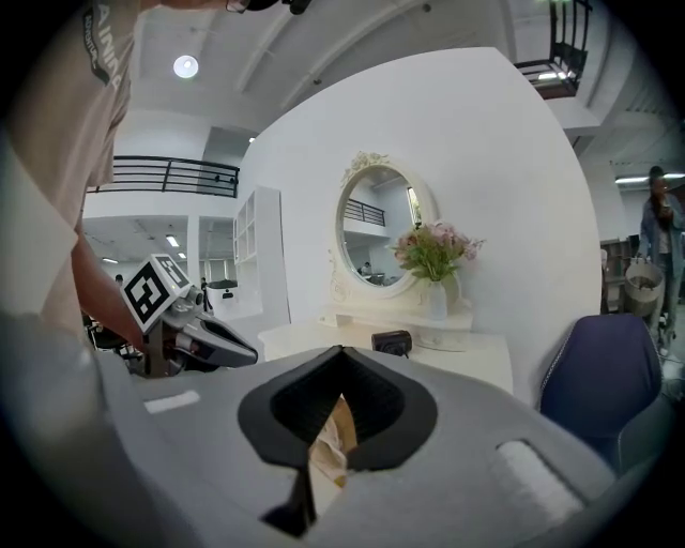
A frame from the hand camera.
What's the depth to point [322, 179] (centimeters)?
95.1
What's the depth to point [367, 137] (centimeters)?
68.9
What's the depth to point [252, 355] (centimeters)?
18.6
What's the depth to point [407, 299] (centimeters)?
61.7
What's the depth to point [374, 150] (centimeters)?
67.6
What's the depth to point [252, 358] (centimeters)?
18.5
